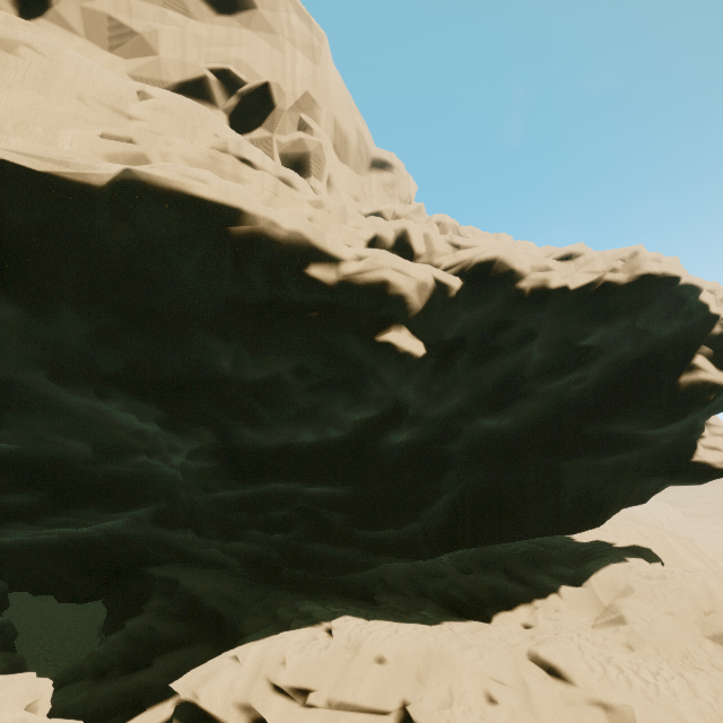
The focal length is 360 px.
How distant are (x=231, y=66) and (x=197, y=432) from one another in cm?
1869

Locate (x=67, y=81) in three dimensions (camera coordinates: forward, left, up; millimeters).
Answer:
(9156, 7454, 7082)

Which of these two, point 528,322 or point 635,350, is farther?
point 635,350

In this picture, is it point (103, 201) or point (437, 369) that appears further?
point (437, 369)

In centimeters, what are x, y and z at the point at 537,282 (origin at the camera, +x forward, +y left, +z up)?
(801, -389, 174)

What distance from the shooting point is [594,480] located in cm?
1280

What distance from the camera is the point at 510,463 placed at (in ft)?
38.3

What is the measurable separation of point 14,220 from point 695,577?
16041mm

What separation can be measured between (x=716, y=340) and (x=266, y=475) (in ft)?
44.0

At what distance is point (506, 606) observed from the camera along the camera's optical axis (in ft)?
34.5

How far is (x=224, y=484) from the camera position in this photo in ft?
29.9

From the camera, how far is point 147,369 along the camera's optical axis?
23.4 ft

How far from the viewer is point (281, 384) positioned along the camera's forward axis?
770 cm

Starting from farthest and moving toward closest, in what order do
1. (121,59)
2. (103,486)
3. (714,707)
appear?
(121,59), (103,486), (714,707)

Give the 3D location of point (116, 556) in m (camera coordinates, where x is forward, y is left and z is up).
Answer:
(13.38, 9.05, -7.21)

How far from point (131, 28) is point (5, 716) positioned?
24.8m

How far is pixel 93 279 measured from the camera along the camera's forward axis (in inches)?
234

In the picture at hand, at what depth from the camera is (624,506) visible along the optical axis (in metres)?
14.1

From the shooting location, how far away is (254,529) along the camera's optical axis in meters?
10.2

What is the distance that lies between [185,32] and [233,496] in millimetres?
21859

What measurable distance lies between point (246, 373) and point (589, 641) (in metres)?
9.17

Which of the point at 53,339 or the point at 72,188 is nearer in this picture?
the point at 72,188

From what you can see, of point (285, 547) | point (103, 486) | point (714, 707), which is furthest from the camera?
point (285, 547)
